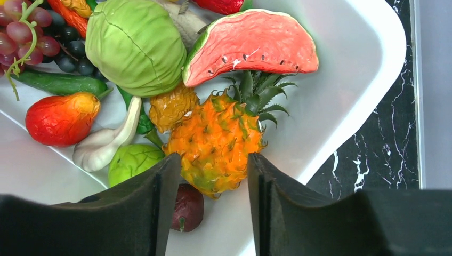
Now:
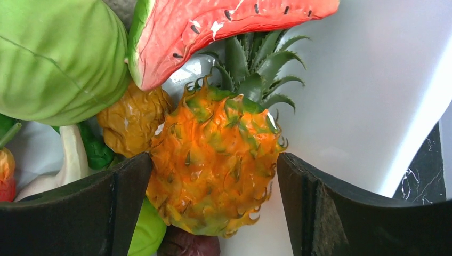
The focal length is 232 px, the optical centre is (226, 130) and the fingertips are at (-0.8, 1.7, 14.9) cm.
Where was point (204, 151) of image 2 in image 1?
[216, 128]
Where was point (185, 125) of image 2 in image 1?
[207, 112]
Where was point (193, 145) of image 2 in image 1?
[209, 123]
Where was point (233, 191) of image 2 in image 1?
[226, 157]
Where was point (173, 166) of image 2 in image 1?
[194, 133]
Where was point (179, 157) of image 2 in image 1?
[199, 128]
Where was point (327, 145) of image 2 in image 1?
[292, 156]
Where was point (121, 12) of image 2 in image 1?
[186, 43]
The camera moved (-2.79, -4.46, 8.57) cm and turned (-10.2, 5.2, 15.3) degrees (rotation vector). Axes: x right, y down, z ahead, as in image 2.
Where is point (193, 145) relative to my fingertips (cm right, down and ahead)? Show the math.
Match in image 1: (209, 123)
Lens distortion: small
With the camera's turn undone = (209, 123) rotated by (10.2, -5.2, -15.3) degrees = (180, 89)
Shift in y = 89 - 145 = -56 px
Pixels from centre = 89 - 130 = -41 px
Depth = (focal length * move down - pixels from centre * move ahead) / shift = (232 * (-4.46) - (-41) * 8.57) / (-56) = (-1034.72 - (-351.37)) / (-56) = -683.35 / (-56) = 12.2 cm
Right of the camera = (x - centre x) * depth / focal length = (193 - 226) * 12.2 / 232 = -1.7 cm
Down from the camera = (y - centre y) * depth / focal length = (145 - 130) * 12.2 / 232 = 0.8 cm
From the fingertips = (right, down, depth) - fingertips = (-1.7, 0.8, 12.2) - (-0.8, 1.7, 14.9) = (-0.9, -0.9, -2.7) cm
Between the fingers? no
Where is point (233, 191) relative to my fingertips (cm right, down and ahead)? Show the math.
Match in image 1: (226, 157)
Lens distortion: small
With the camera's turn undone = (226, 157) rotated by (10.2, -5.2, -15.3) degrees = (207, 118)
Shift in y = 118 - 191 = -73 px
Pixels from centre = 118 - 130 = -12 px
Depth = (focal length * move down - pixels from centre * move ahead) / shift = (232 * (-4.46) - (-12) * 8.57) / (-73) = (-1034.72 - (-102.84)) / (-73) = -931.88 / (-73) = 12.8 cm
Right of the camera = (x - centre x) * depth / focal length = (233 - 226) * 12.8 / 232 = 0.4 cm
Down from the camera = (y - centre y) * depth / focal length = (191 - 130) * 12.8 / 232 = 3.4 cm
From the fingertips = (right, down, depth) - fingertips = (0.4, 3.4, 12.8) - (-0.8, 1.7, 14.9) = (1.2, 1.7, -2.1) cm
Between the fingers? maybe
